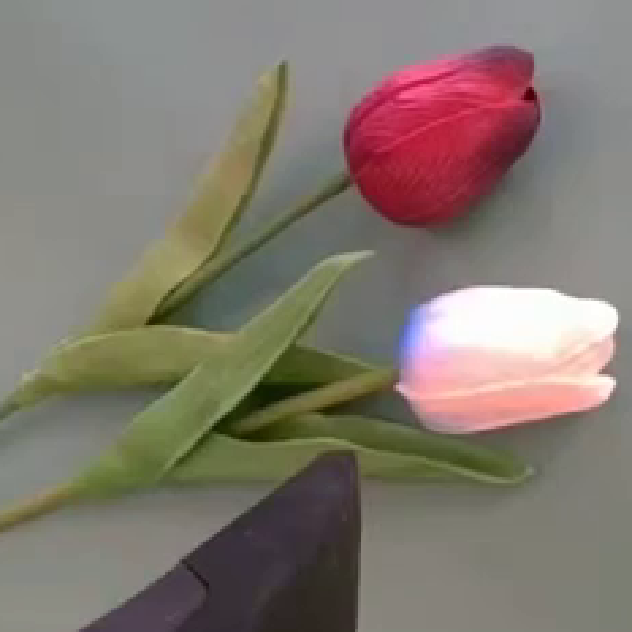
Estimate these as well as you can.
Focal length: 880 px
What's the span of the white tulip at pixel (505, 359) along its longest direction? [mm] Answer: ~44 millimetres
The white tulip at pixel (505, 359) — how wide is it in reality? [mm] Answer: ~30 millimetres
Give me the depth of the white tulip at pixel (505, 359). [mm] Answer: ~179 millimetres
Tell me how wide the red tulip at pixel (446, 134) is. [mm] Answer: ~45 millimetres
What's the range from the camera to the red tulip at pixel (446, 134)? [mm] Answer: ~191 millimetres
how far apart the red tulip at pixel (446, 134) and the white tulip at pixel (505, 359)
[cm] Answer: ~5.1 centimetres
